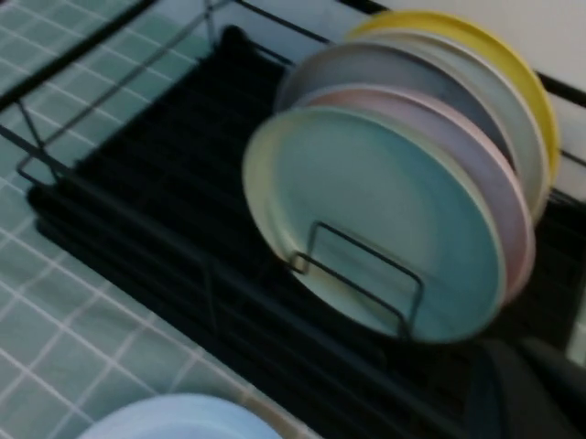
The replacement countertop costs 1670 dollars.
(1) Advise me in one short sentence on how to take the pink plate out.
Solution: Grip it by the rim and lift it straight up out of its slot without knocking its neighbours.
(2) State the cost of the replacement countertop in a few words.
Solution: 1670 dollars
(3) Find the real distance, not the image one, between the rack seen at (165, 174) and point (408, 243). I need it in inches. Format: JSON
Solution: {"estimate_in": 10.4}
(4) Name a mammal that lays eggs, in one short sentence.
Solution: The platypus is a mammal that lays eggs.
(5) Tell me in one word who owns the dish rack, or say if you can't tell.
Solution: Unknown
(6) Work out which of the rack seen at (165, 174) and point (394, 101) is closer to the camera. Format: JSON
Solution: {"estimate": "point (394, 101)"}
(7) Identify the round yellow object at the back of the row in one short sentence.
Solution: It is a plate.
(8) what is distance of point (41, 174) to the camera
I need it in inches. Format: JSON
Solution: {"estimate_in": 21.3}
